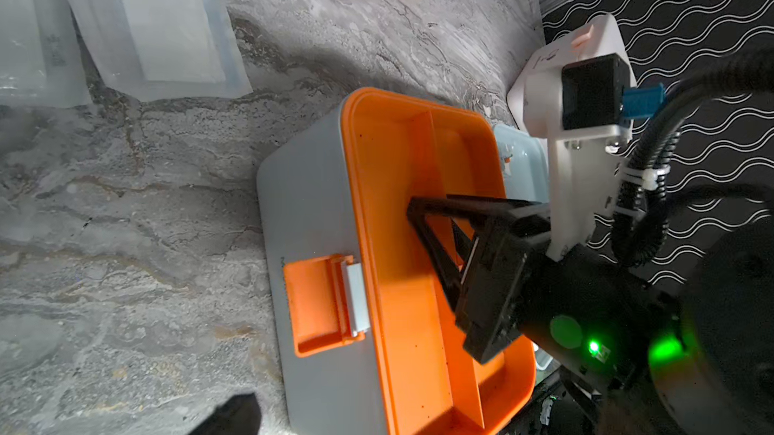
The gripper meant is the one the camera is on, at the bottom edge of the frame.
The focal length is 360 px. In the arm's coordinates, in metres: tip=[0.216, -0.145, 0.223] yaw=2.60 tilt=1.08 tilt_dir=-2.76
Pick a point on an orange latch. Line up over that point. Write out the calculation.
Orange latch: at (316, 303)
Spot straight below the gripper: (184, 370)
Gap right in the image: about 0.021 m
Gap up in the image: about 0.033 m
Image right, in the arm's axes = (cos(yaw), sin(yaw)) = (cos(2.60), sin(2.60)) = (-0.857, 0.516)
Image up, in the arm's axes = (-sin(yaw), cos(yaw)) = (-0.516, -0.857)
Move = gap right * image right + gap up * image up = 0.021 * (-0.857, 0.516) + 0.033 * (-0.516, -0.857) = (-0.035, -0.017) m
New position = tip + move = (0.216, -0.145) + (-0.035, -0.017) = (0.181, -0.162) m
Length of the move = sqrt((-0.035)^2 + (-0.017)^2) = 0.039 m
Already lined up (within 0.02 m)? 0.039 >= 0.02, so no
